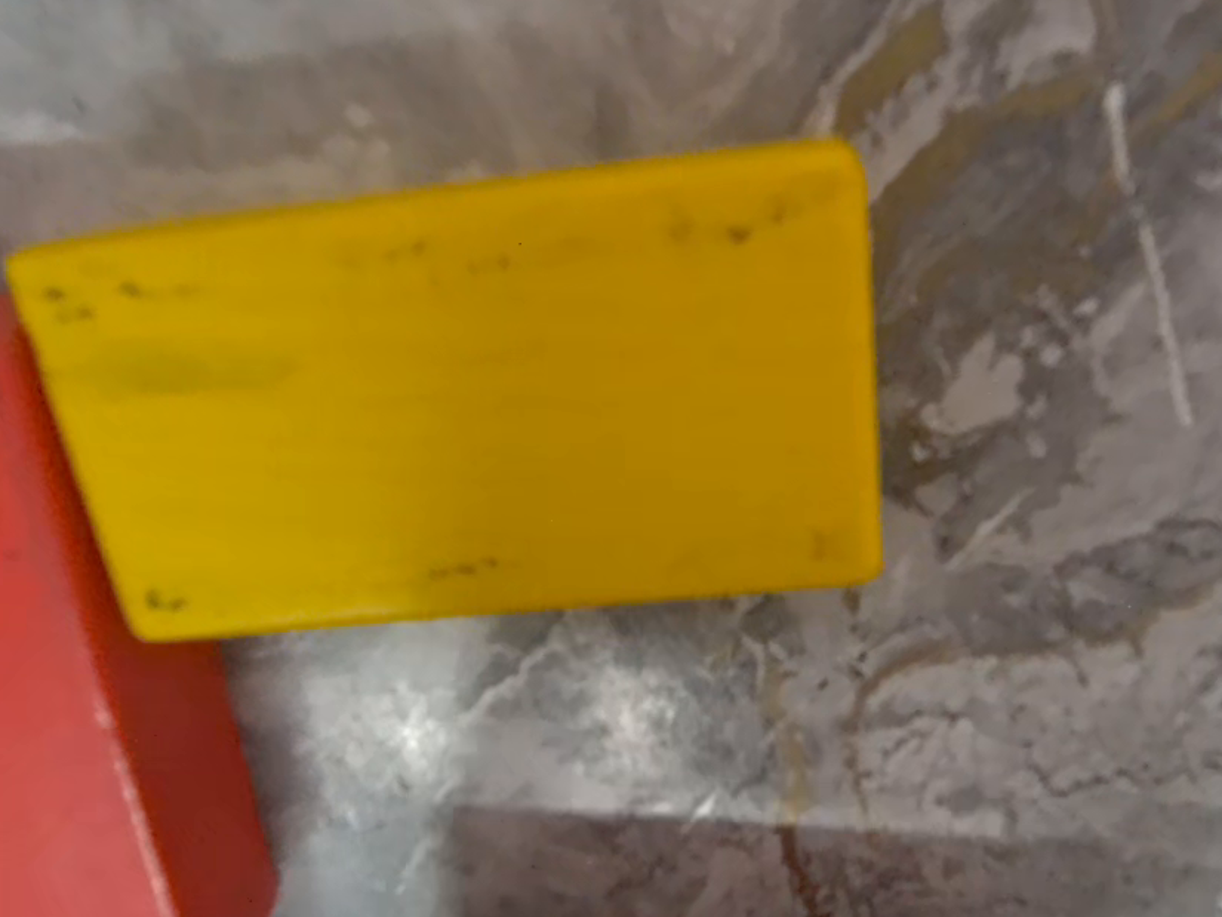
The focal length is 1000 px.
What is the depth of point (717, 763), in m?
0.097
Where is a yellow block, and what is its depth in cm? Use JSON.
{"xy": [504, 393], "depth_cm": 6.9}
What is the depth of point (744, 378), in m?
0.068
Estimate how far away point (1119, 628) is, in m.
0.090
